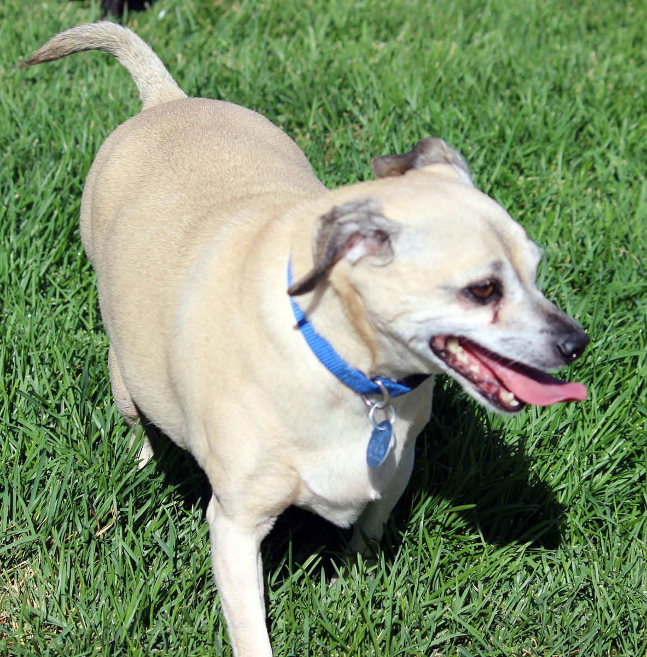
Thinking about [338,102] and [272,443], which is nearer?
[272,443]

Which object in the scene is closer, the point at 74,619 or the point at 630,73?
the point at 74,619

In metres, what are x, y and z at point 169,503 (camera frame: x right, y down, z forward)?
(-0.61, 0.69, 3.27)

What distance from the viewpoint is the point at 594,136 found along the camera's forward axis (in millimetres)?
5262

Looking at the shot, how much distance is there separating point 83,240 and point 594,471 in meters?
2.38

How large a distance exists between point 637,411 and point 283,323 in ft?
6.41

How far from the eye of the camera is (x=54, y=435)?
10.9ft

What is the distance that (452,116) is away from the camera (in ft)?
16.7

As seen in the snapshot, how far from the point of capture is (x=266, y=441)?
2.47 m

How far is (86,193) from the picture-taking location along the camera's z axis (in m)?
3.52

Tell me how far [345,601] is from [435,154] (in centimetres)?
161

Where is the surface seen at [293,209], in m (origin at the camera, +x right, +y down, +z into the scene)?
(-0.09, -0.37, 2.56)

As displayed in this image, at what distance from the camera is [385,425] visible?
100 inches

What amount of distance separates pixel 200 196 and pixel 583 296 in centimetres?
216

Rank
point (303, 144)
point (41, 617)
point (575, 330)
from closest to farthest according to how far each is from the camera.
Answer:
point (575, 330) < point (41, 617) < point (303, 144)

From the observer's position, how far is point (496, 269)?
7.36ft

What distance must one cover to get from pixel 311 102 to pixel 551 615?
11.5ft

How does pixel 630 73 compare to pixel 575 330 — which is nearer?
pixel 575 330

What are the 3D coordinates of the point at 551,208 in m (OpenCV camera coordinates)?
(1.29, -0.68, 4.71)

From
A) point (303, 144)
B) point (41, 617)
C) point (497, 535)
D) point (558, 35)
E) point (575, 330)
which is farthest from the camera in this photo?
point (558, 35)

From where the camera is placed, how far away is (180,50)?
5.76m

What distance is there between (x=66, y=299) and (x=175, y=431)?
1325 mm

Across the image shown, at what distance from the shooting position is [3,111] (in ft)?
16.1
